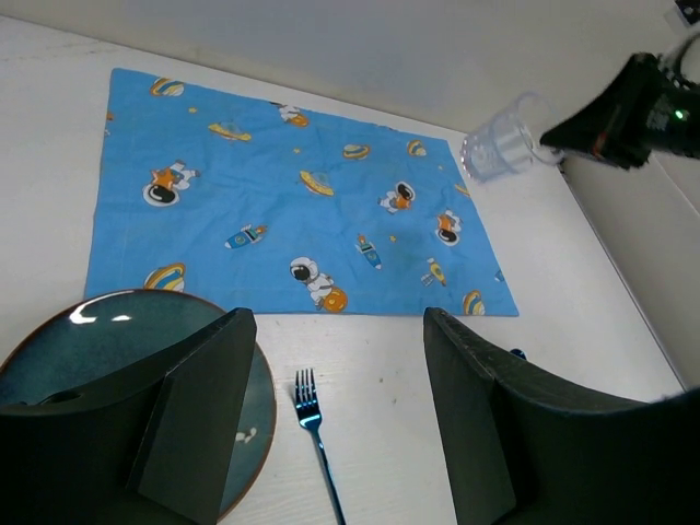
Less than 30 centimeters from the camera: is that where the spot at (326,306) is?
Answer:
No
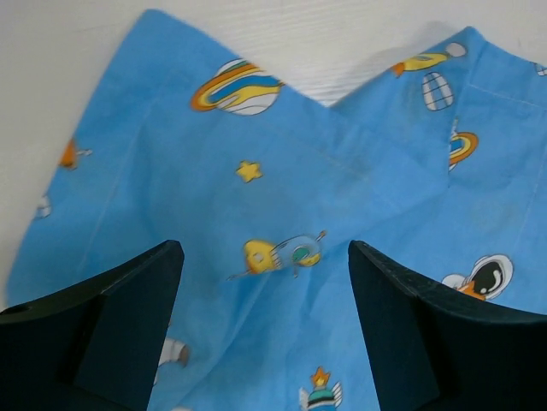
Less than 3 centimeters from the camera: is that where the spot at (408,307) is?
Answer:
No
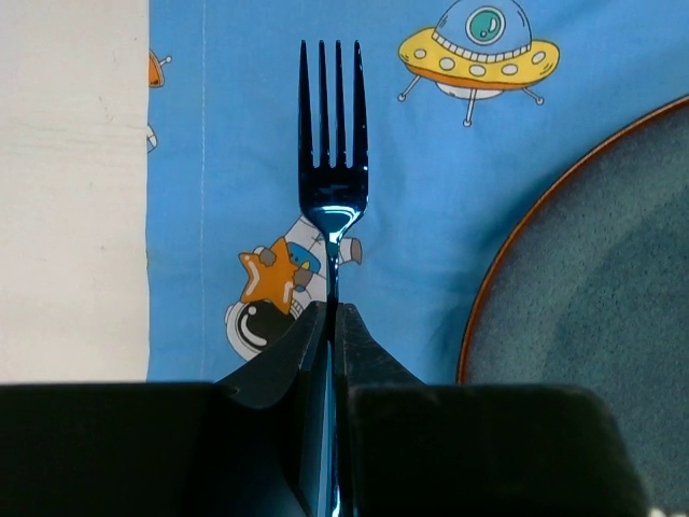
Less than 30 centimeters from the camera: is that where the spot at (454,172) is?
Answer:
Yes
